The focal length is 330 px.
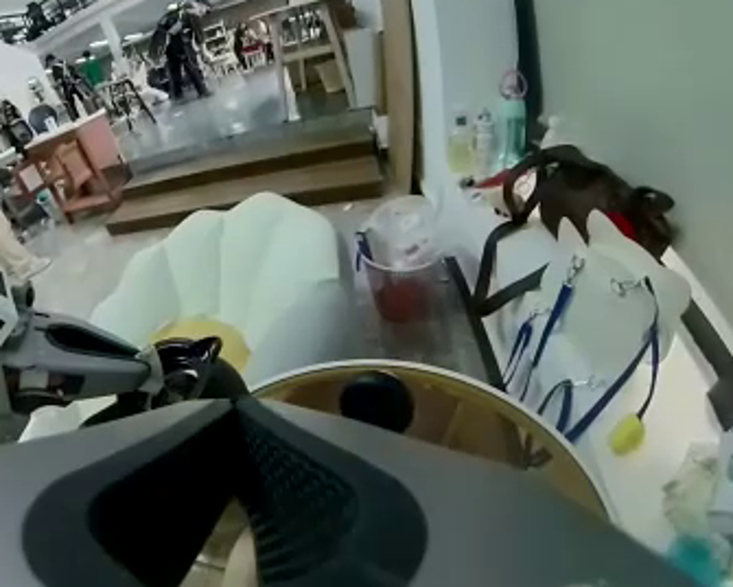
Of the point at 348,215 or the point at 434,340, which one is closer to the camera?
the point at 434,340

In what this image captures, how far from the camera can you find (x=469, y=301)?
3.804 ft

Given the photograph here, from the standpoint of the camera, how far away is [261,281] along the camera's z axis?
830 mm

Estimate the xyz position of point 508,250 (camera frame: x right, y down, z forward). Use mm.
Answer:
(334, -91, 804)

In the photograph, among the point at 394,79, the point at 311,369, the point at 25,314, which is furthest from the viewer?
the point at 394,79

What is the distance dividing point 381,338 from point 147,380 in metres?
0.967

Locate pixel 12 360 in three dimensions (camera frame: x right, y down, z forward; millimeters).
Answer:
(-220, 56, 135)

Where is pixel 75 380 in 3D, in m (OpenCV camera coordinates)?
(-0.195, 0.071, 0.173)

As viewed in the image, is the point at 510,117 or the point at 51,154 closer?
the point at 510,117

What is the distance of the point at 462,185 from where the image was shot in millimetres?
993

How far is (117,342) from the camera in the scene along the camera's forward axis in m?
0.224

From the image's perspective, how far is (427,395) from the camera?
0.526m

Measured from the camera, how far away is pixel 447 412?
52.5 centimetres

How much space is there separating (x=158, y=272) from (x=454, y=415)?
93.4 cm

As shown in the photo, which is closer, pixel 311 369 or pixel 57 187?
pixel 311 369

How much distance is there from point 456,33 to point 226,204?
140.9 centimetres

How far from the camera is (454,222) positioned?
114.5 centimetres

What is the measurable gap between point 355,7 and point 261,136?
154.8 centimetres

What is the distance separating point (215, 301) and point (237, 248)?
0.189 metres

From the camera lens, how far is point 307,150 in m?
1.887

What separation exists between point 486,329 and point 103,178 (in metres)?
2.563

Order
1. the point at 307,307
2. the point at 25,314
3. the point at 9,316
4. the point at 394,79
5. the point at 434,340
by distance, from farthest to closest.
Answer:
the point at 394,79 → the point at 434,340 → the point at 307,307 → the point at 25,314 → the point at 9,316

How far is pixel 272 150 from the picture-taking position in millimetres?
1961
